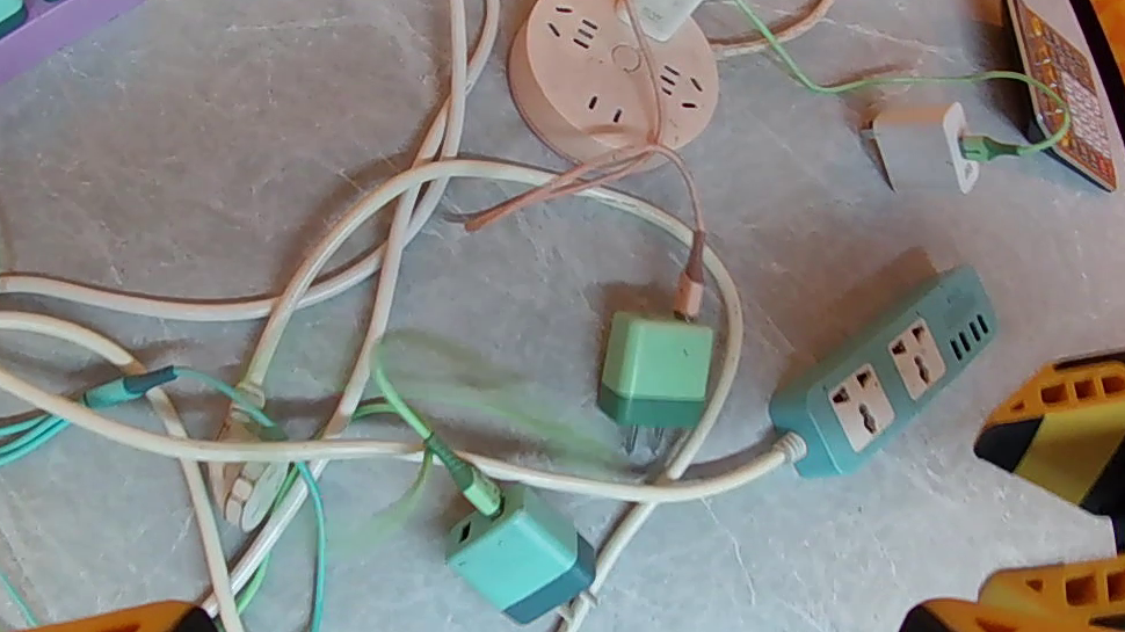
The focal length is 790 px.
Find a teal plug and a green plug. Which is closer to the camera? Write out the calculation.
Teal plug: at (520, 556), depth ≈ 28.0 cm
Green plug: at (657, 368), depth ≈ 31.5 cm
Comparison: 28.0 < 31.5
Closer to the camera: teal plug
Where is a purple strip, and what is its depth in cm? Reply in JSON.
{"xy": [15, 44], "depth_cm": 27.6}
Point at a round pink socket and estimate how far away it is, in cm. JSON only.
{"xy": [608, 74], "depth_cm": 35.4}
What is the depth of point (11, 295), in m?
0.272
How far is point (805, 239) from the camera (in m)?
0.403
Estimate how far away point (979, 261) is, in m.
0.447
